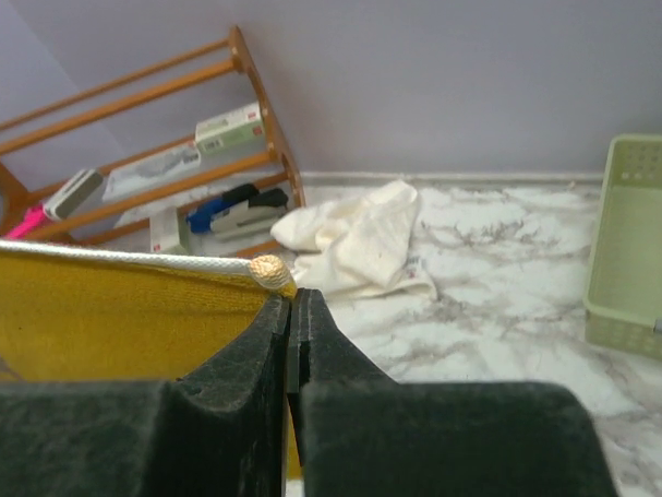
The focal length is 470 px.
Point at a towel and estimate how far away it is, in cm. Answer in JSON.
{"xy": [348, 234], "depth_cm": 67.1}
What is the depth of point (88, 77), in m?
0.91
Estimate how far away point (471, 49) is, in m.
0.62
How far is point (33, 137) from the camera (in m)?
0.67
